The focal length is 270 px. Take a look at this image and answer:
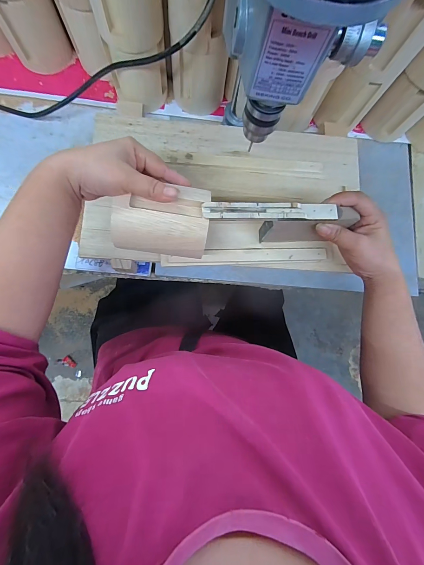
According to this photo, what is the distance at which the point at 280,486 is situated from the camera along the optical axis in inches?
5.88

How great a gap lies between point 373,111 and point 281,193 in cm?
19.9

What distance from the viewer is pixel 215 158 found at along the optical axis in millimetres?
390

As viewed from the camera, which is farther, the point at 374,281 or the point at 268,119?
the point at 374,281

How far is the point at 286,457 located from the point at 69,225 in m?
0.263

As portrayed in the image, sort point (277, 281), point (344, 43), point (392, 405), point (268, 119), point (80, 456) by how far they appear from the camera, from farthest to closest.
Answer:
point (277, 281)
point (392, 405)
point (268, 119)
point (344, 43)
point (80, 456)

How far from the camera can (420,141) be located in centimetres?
45.1

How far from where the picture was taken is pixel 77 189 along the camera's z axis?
0.254m

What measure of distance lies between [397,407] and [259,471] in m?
0.234

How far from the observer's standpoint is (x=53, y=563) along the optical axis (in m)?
0.108

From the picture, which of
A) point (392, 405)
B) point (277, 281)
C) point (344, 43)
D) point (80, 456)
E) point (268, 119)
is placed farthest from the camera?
point (277, 281)

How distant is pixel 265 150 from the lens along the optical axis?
0.398 m

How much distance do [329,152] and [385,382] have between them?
0.323 m

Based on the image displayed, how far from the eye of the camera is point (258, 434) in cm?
17.9

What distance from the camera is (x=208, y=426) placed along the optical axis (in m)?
0.179

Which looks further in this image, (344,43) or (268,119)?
(268,119)

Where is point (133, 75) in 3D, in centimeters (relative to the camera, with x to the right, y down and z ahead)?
(-10.5, -27.7, 36.7)

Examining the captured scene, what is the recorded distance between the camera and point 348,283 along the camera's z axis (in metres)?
0.415

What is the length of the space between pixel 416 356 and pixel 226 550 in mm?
286

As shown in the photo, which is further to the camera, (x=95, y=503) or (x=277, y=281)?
(x=277, y=281)

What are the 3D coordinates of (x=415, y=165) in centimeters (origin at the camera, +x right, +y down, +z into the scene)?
(33.9, -19.5, 45.7)

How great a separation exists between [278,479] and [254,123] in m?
0.268

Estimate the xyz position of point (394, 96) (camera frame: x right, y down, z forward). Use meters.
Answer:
(0.259, -0.264, 0.388)
